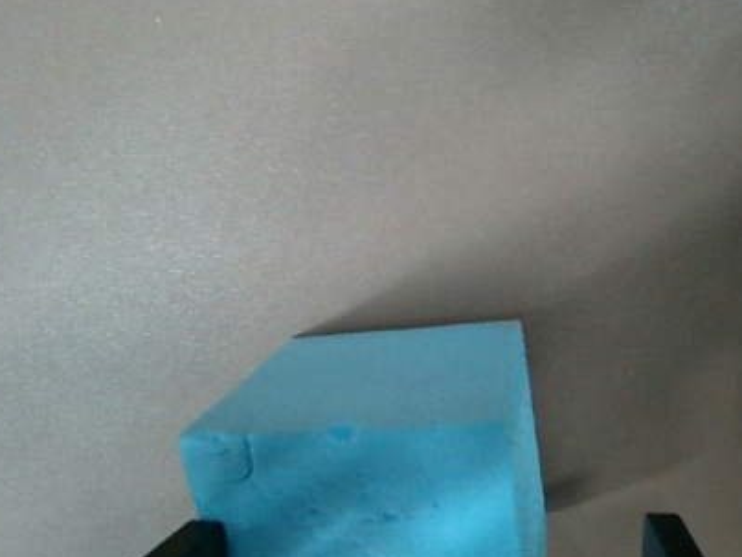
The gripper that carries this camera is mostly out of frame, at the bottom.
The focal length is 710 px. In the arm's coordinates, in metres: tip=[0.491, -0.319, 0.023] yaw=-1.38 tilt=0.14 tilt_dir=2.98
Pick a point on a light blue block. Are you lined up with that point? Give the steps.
Light blue block: pixel (366, 469)
Going straight down, the gripper lands at: (434, 549)
Error right in the image ≈ -0.007 m
Error up in the image ≈ 0.036 m
Image right, in the arm's axes = (cos(yaw), sin(yaw)) = (cos(-1.38), sin(-1.38)) = (0.190, -0.982)
Image up, in the arm's axes = (-sin(yaw), cos(yaw)) = (0.982, 0.190)
Move = error right × image right + error up × image up = -0.007 × (0.190, -0.982) + 0.036 × (0.982, 0.190) = (0.034, 0.014) m
New position = tip + move = (0.491, -0.319) + (0.034, 0.014) = (0.525, -0.305) m
Distance to move = √(0.034² + 0.014²) = 0.037 m
Lined up (within 0.02 m)? 0.037 ≥ 0.02, so no
